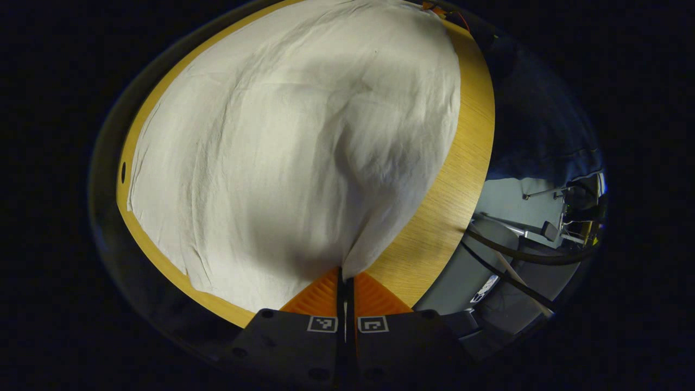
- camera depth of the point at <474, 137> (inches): 5
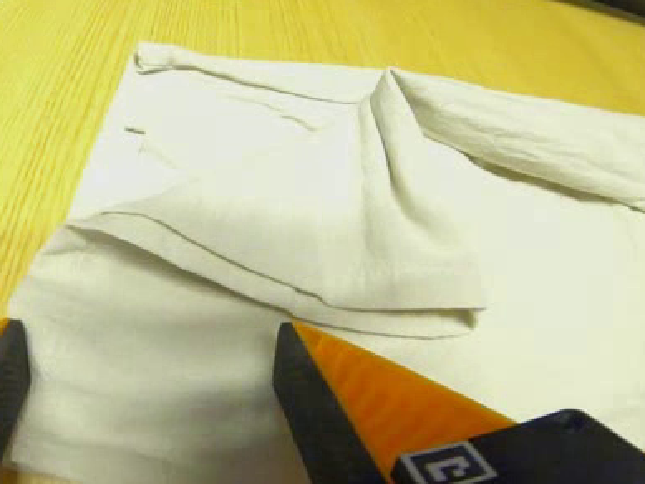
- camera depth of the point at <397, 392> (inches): 5
